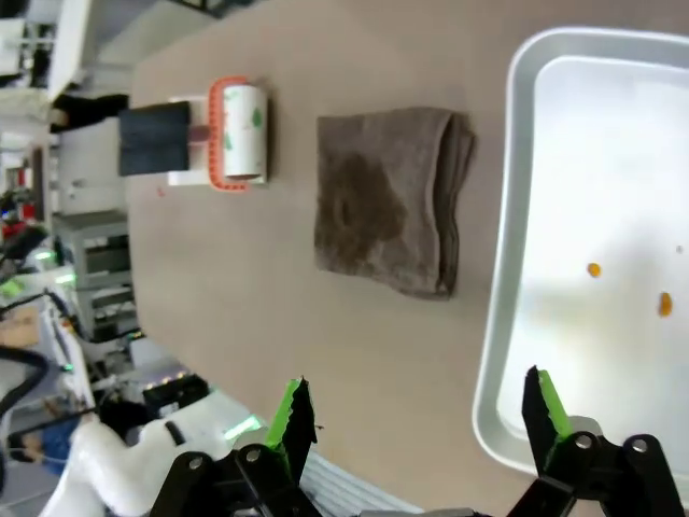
Please determine how far apart pixel <149, 442> and pixel <455, 191> are. In mm, please.
687

closer one? pixel <168, 154> / pixel <149, 442>
pixel <168, 154>

How far from the camera would you say the table near <269, 311> is, in mm?
495

